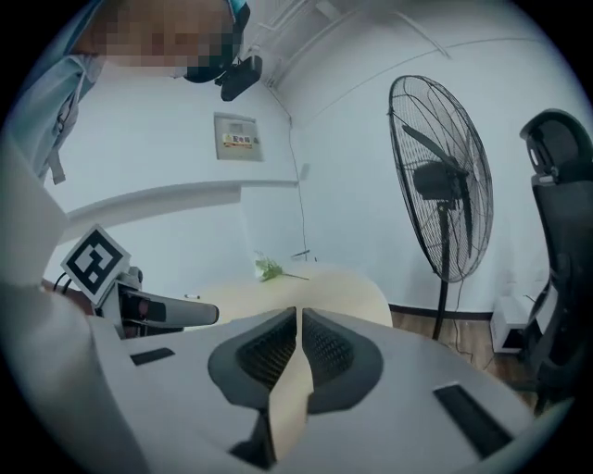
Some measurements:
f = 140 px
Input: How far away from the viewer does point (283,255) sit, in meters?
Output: 1.499 m
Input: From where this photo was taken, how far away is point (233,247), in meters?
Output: 1.230 m
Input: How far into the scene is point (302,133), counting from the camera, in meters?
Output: 1.438 m
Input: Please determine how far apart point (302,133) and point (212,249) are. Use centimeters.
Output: 161.4 cm
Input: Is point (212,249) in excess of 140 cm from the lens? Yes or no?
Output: No
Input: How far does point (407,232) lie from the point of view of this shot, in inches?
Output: 38.3 in
